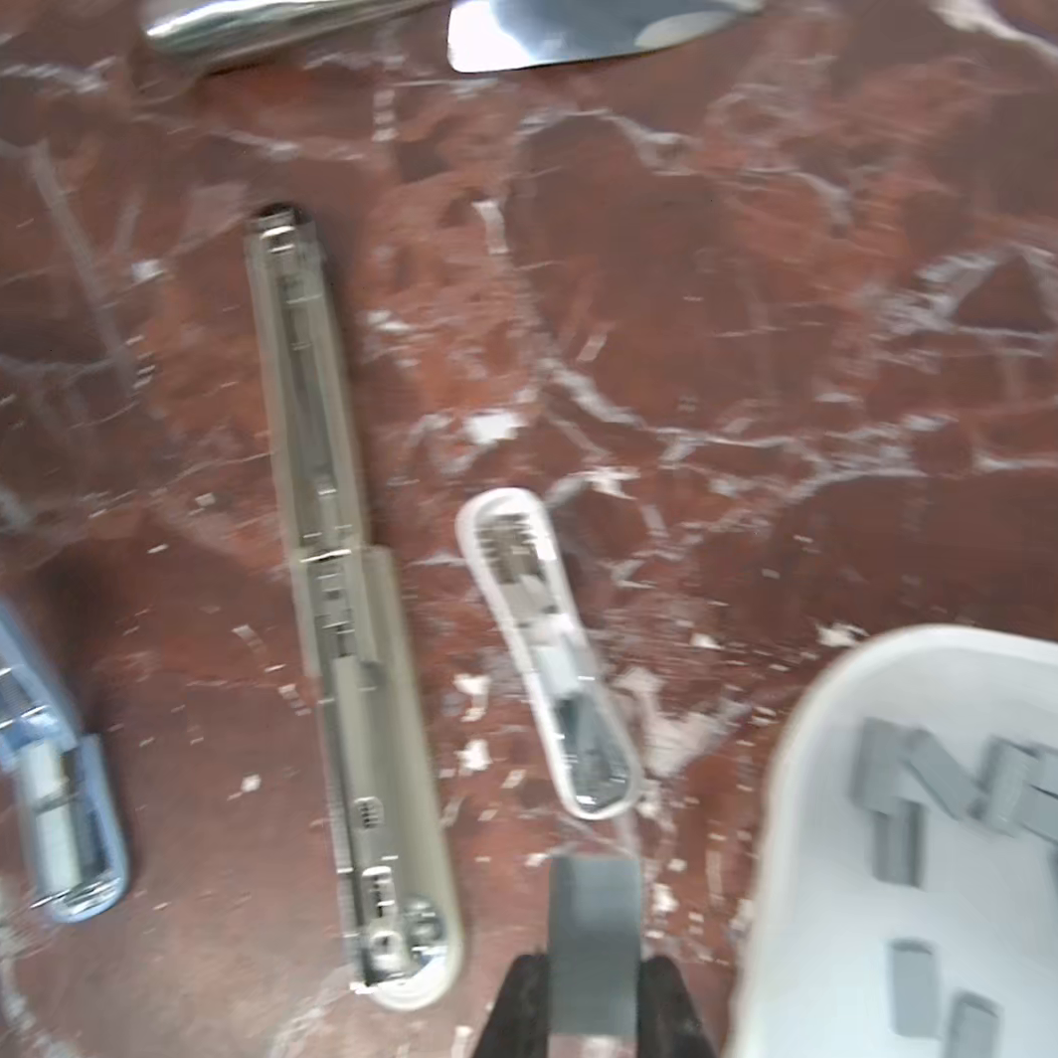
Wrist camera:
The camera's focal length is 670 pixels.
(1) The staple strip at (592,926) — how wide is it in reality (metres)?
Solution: 0.013 m
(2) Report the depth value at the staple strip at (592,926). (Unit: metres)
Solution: 0.095 m
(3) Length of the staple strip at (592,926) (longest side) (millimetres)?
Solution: 25 mm
